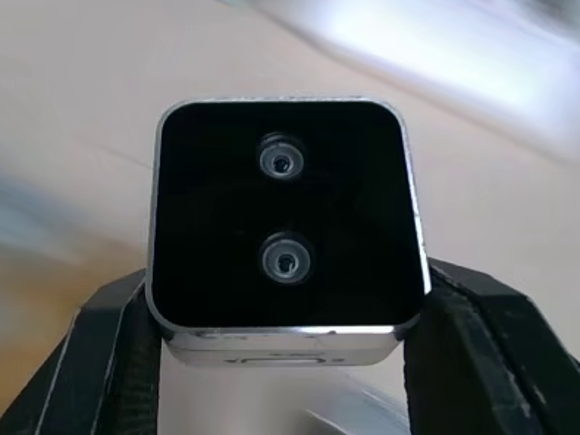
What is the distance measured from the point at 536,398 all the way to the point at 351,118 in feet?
0.172

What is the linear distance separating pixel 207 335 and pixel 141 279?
15mm

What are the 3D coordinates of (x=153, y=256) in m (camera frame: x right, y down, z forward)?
(-0.021, 0.006, 0.088)

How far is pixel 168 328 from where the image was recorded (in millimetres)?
82

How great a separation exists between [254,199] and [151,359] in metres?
0.030

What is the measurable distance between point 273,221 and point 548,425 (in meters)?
0.046

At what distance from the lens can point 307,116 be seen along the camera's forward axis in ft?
0.324

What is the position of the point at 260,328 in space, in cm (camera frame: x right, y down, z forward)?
(-0.4, 1.6, 8.5)

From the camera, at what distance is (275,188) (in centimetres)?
9.4

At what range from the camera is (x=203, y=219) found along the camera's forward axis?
91 mm

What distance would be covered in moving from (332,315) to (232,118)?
0.121ft

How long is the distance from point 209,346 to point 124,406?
2.4cm

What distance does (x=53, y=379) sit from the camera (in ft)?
0.212

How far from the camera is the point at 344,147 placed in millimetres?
97

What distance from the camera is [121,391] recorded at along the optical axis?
2.57 inches

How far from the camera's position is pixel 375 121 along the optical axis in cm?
9.9

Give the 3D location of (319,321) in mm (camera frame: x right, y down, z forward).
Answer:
(4, 15, 86)

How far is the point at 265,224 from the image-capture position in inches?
3.59
